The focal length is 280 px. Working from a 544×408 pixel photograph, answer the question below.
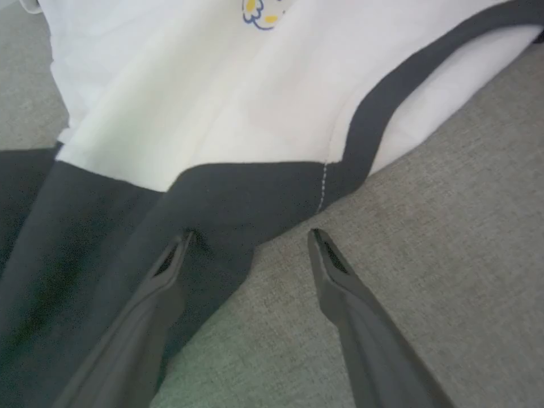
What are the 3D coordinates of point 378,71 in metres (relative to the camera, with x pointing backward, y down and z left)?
(-0.123, -0.059, -0.047)

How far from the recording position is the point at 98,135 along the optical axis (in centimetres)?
10.5

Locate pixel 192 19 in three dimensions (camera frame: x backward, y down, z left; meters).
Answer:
(-0.117, -0.080, 0.035)

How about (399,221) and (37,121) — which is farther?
(37,121)

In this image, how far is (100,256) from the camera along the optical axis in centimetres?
11.0

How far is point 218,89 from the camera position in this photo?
131 mm

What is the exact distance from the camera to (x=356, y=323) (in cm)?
6.7

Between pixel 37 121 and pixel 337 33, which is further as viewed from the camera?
pixel 37 121

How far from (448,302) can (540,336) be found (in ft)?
0.125

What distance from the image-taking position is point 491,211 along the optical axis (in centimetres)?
11.4

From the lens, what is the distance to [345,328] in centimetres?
7.2

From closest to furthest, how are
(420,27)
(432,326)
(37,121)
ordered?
(432,326) → (420,27) → (37,121)

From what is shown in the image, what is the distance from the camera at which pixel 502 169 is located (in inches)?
4.65

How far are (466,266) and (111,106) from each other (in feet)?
0.495

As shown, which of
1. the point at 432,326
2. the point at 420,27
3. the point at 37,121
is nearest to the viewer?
the point at 432,326

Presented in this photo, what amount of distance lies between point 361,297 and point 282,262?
4.4 cm

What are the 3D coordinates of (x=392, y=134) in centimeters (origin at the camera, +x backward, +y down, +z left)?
(-11.8, -2.9, -5.0)

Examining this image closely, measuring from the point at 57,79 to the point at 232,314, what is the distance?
0.167 m

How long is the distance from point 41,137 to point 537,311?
0.245 metres

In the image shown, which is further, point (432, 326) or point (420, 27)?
point (420, 27)

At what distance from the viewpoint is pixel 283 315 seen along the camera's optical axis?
107mm

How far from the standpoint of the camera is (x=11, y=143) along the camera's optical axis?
0.149m

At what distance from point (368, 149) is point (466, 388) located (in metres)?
0.095
